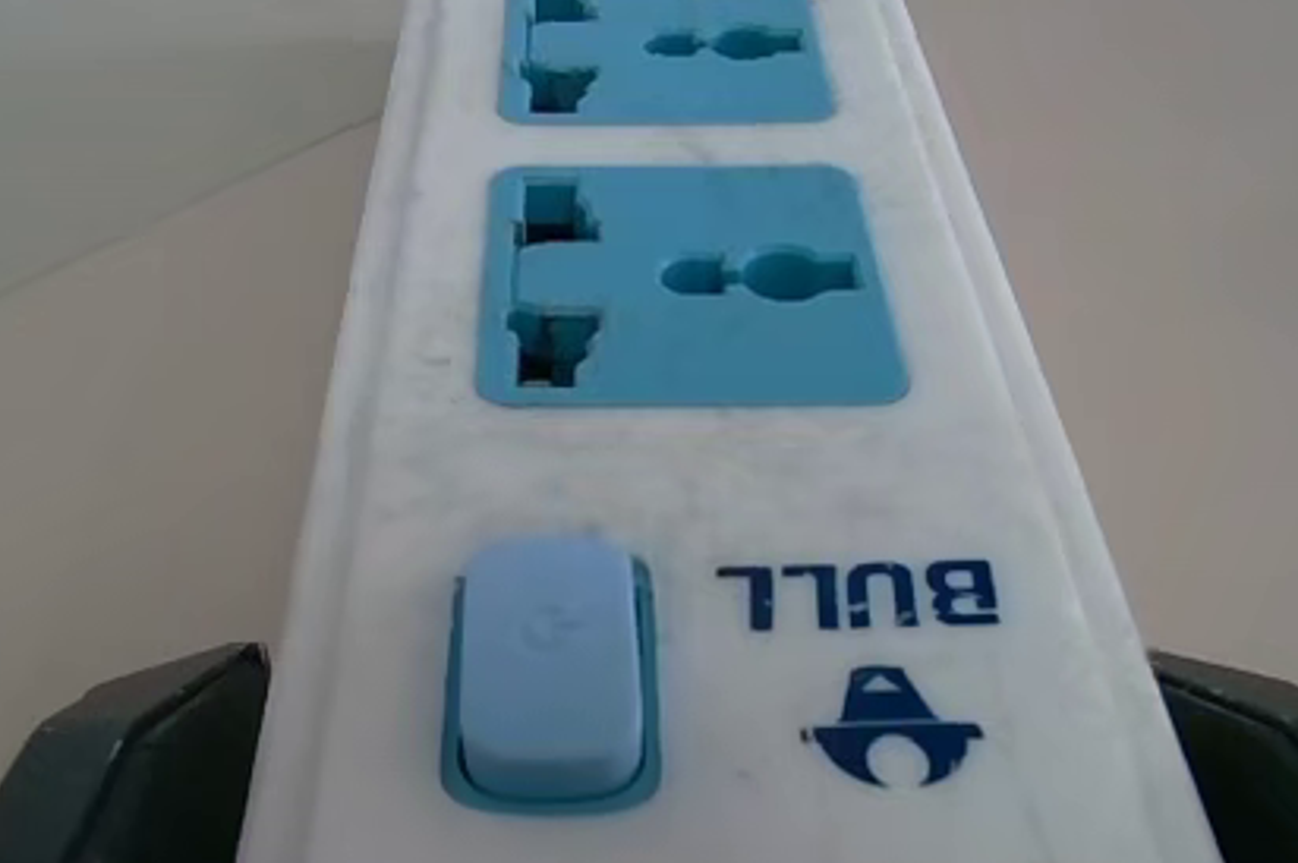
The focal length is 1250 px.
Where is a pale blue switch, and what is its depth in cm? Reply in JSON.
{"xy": [549, 697], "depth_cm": 6.7}
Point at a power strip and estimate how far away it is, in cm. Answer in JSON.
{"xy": [726, 792], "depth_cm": 6.6}
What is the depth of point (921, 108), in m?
0.110
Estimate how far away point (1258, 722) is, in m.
0.075
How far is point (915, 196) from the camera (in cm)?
10.1
